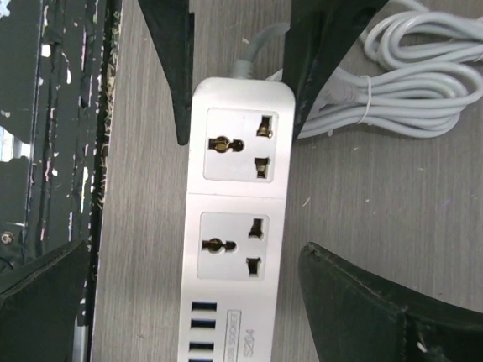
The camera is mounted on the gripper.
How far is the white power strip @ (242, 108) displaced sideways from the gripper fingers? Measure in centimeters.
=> Right by 2.4 centimeters
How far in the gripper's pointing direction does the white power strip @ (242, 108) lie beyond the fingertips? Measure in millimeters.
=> About 60 millimeters
